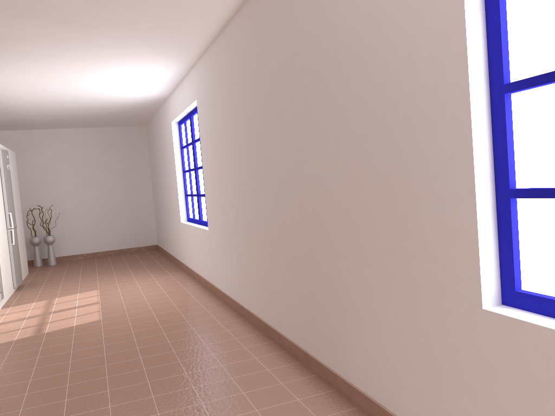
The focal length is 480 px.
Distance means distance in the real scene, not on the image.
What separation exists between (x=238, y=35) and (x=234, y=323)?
236cm

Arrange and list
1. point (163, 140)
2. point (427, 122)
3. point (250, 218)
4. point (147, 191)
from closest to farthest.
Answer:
point (427, 122), point (250, 218), point (163, 140), point (147, 191)

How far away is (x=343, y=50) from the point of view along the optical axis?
2275mm

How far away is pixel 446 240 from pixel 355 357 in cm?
100

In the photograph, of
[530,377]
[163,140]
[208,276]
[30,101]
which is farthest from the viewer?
[163,140]

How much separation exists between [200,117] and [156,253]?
4.70m

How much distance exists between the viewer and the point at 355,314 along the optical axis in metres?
2.41

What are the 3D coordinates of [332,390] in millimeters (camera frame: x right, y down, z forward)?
(307, 1020, 2681)

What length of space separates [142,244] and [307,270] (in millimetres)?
7321

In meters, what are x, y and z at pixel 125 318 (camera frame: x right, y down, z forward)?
(-1.45, 1.06, 4.58)

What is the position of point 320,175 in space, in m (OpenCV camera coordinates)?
(0.24, -0.18, 2.63)

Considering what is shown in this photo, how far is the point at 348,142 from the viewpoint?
7.59 ft

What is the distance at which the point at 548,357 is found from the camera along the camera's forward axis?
4.54 ft

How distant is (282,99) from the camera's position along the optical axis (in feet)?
9.88

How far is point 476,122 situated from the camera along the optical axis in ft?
5.17

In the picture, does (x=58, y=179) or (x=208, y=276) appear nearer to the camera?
(x=208, y=276)

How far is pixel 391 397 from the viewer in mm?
2179

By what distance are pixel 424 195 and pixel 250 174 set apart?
208 cm

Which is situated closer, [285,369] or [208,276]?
[285,369]

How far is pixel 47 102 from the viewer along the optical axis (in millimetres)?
6462

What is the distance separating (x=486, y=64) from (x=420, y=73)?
254 mm

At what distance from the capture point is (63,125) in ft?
28.6

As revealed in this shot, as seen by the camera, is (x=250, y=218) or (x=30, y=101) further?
(x=30, y=101)
